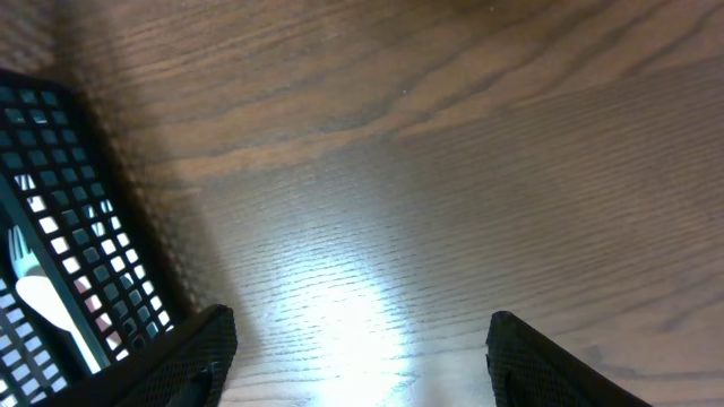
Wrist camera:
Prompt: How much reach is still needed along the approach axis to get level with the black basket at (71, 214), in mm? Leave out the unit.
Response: 118

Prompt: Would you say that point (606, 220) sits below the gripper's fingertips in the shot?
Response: no

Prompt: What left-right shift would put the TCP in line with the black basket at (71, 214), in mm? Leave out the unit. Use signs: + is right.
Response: -169

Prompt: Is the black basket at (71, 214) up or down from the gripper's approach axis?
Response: down

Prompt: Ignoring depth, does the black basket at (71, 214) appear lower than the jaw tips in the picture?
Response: no

